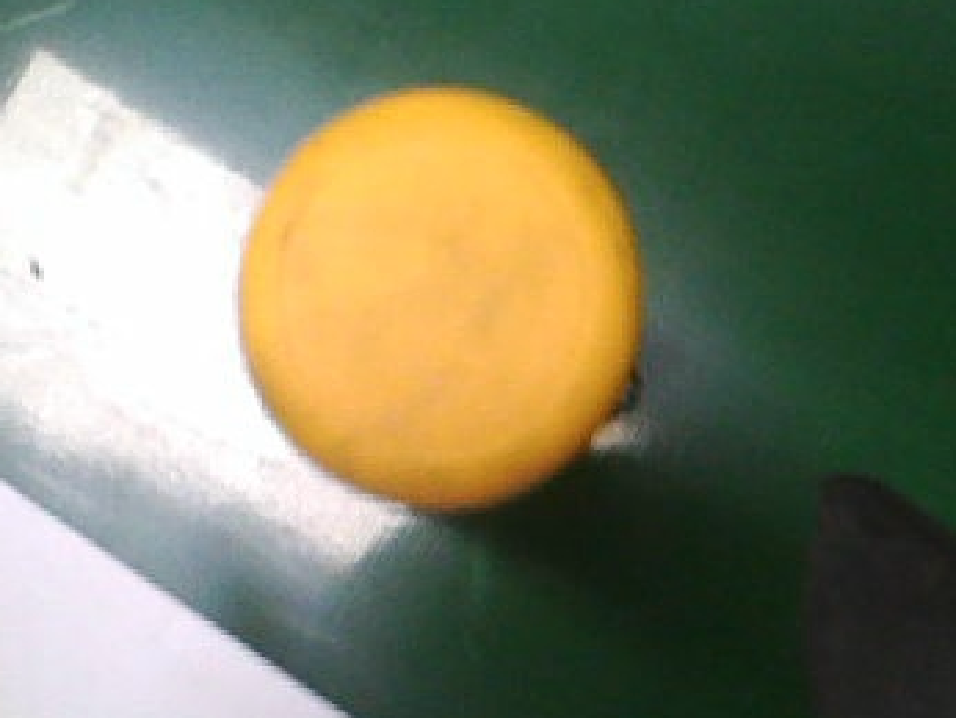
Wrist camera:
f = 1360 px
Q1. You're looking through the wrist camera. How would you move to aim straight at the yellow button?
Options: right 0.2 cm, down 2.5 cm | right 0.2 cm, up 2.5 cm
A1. right 0.2 cm, up 2.5 cm

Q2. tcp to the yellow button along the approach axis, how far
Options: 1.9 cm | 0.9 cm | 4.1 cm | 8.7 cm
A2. 0.9 cm

